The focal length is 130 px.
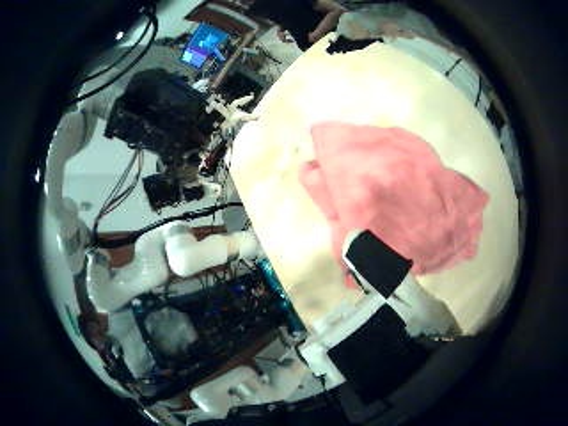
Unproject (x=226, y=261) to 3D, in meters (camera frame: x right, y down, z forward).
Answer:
(-0.163, 0.160, 0.378)

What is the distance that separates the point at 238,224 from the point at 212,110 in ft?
2.418

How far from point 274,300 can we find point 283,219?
0.348 m

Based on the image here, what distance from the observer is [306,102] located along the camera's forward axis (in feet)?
1.053

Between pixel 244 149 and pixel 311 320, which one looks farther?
pixel 244 149

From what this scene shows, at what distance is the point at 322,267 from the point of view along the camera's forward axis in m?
0.304

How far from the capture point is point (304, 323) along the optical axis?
1.081 feet

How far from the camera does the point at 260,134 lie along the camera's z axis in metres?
0.447

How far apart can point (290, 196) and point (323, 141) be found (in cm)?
18.2

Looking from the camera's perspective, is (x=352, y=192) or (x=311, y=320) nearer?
(x=352, y=192)

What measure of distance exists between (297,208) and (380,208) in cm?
20.6

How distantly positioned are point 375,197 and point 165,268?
49.5cm

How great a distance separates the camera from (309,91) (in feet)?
1.015

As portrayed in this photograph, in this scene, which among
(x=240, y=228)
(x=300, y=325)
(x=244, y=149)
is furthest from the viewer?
(x=240, y=228)

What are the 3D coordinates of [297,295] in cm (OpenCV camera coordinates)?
(5.2, 25.2, 35.0)

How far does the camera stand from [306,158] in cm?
33.1

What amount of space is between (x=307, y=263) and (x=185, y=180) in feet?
1.090

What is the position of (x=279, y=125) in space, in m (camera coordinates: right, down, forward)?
(0.000, -0.271, 0.386)

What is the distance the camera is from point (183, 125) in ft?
0.419

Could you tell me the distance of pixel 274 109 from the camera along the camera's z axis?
401 mm

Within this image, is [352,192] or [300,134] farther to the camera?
[300,134]

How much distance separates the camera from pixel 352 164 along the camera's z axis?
0.633 ft

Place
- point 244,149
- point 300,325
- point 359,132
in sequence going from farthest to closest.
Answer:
point 244,149, point 300,325, point 359,132
